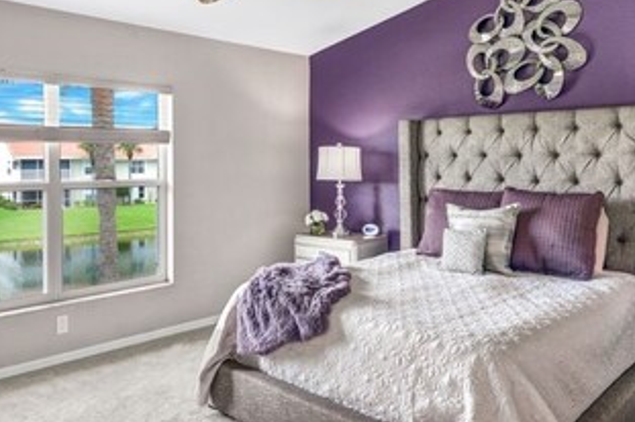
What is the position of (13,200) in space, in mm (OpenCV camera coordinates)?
(-1944, -66, 3328)

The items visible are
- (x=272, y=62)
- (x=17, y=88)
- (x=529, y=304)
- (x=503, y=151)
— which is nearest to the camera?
(x=529, y=304)

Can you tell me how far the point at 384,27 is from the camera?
178 inches

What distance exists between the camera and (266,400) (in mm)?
2592

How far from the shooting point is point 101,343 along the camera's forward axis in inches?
146

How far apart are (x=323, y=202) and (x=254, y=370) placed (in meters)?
2.56

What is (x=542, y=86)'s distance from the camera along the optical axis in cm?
379

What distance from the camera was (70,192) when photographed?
3582mm

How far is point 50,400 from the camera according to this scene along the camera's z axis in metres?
2.95

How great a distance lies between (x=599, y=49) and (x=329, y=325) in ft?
8.10

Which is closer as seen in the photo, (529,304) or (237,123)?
(529,304)

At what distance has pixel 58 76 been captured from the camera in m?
3.35

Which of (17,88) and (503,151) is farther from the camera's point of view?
(503,151)

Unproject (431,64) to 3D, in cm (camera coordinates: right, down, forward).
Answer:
(83, -111, 427)

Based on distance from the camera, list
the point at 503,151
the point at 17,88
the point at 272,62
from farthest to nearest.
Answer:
the point at 272,62 → the point at 503,151 → the point at 17,88

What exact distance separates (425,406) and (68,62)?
2.91 m

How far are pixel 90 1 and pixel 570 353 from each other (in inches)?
125

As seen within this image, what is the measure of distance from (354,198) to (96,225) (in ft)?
7.12

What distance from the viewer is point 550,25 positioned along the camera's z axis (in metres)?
3.70

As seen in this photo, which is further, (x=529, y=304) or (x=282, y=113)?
(x=282, y=113)

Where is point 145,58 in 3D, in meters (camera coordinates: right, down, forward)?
(-1.24, -1.11, 3.83)

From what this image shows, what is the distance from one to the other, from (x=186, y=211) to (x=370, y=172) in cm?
158

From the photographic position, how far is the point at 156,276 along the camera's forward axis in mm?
4145
